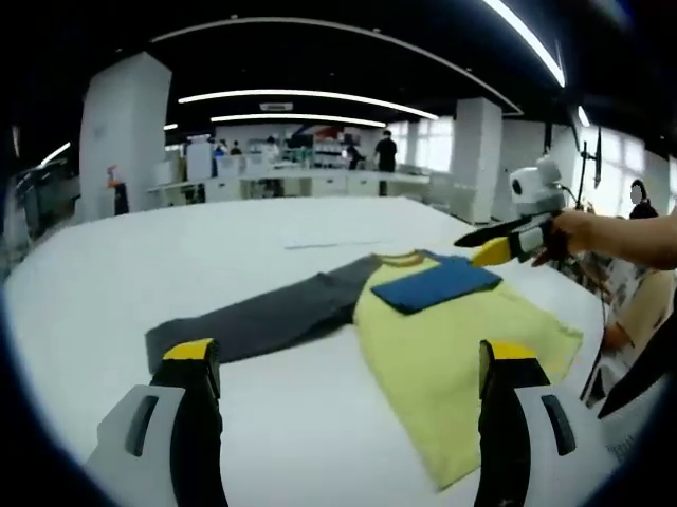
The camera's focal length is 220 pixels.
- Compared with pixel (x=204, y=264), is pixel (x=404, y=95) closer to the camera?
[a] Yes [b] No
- b
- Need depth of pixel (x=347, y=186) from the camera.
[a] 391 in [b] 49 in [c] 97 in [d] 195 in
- c
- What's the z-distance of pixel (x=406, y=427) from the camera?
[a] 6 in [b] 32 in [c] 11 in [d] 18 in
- a
